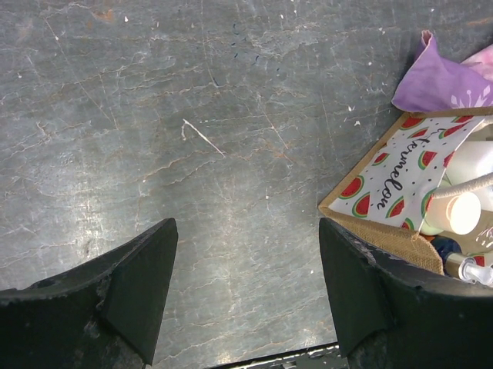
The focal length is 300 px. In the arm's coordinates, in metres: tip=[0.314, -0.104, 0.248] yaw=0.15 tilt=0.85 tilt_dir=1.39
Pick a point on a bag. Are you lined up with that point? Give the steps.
Bag: at (380, 201)
Spot straight below the gripper: (182, 184)
Error right in the picture ≈ 0.228 m
Error up in the picture ≈ -0.023 m
Picture right, in the arm's axes = (cos(yaw), sin(yaw)) = (cos(0.15), sin(0.15)) = (0.989, 0.149)
Picture up, in the arm's axes = (-sin(yaw), cos(yaw)) = (-0.149, 0.989)
Move = error right × picture right + error up × picture up = 0.228 × (0.989, 0.149) + (-0.023) × (-0.149, 0.989) = (0.229, 0.011) m
New position = tip + move = (0.314, -0.104) + (0.229, 0.011) = (0.543, -0.093) m
Distance to move = √(0.229² + 0.011²) = 0.229 m
Lined up (within 0.02 m)? 0.229 ≥ 0.02, so no
